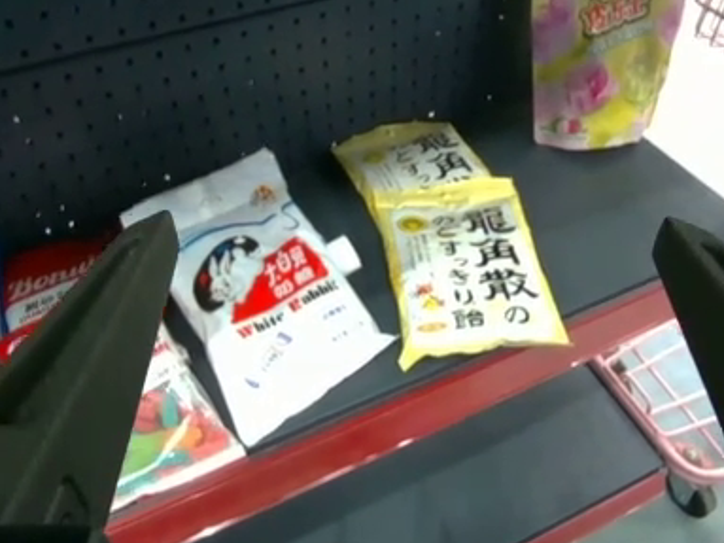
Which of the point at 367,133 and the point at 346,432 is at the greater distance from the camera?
That would be the point at 367,133.
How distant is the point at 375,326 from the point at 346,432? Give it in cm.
roughly 8.6 cm
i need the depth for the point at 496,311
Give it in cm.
48.8 cm from the camera.
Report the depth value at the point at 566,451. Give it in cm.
Estimated at 84.9 cm.
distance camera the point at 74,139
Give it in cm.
It's roughly 54.6 cm from the lens.
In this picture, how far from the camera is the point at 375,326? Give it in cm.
Looks like 49.7 cm.
